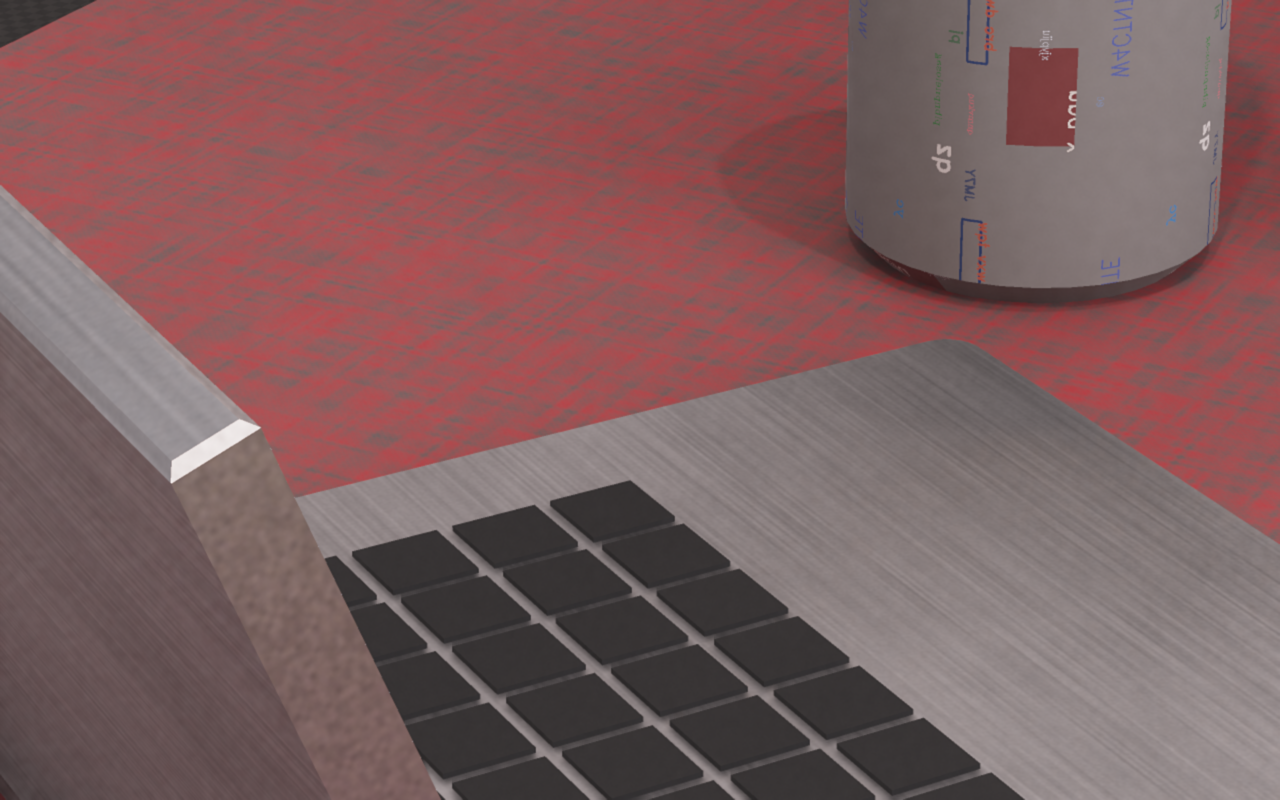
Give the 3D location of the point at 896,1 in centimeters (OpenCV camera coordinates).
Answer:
(5.0, -7.8, 76.2)

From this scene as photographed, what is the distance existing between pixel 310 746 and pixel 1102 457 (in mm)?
400

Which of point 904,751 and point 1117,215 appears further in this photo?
point 1117,215

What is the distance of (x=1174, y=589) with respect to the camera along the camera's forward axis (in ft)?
2.12

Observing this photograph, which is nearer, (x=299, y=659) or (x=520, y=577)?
(x=299, y=659)

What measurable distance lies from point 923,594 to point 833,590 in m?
0.01

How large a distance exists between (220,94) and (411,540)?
253mm

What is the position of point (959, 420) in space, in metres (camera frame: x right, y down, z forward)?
(0.058, 0.004, 0.704)

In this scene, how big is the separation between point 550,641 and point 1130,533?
0.347 ft

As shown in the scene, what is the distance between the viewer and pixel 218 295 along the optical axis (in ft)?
2.58

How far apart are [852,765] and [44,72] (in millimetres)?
376

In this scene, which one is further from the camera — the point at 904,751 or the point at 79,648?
the point at 904,751

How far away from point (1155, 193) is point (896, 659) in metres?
0.18

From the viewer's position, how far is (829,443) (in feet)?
2.28

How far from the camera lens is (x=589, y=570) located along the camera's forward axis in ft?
2.13

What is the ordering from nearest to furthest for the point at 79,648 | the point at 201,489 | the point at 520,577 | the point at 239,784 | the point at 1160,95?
the point at 201,489, the point at 239,784, the point at 79,648, the point at 520,577, the point at 1160,95

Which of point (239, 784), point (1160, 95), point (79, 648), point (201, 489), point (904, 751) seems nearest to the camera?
point (201, 489)

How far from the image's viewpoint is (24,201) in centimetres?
83.2

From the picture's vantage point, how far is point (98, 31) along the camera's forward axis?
0.93 metres

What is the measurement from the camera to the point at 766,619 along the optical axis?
25.08 inches

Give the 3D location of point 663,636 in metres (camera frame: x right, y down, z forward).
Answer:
(0.004, 0.038, 0.630)

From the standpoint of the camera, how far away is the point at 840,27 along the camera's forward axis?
3.037 ft

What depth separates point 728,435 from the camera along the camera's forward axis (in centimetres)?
69.9
